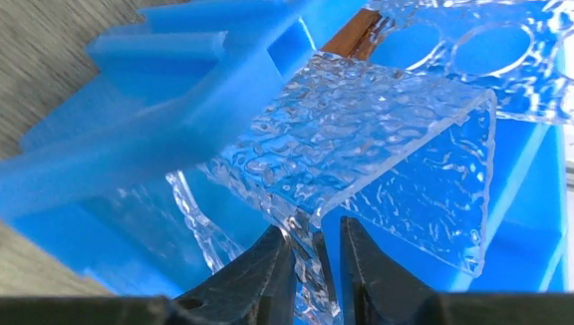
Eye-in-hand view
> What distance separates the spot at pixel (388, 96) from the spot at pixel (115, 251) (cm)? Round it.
About 10 cm apart.
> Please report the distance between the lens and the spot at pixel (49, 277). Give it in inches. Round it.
The spot at pixel (49, 277) sits about 7 in away.
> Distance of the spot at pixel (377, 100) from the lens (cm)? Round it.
Somewhere near 15 cm.
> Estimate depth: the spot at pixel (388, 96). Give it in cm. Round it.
It's about 15 cm away.
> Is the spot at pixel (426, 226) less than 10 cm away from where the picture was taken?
no
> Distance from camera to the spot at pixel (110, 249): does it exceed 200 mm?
no
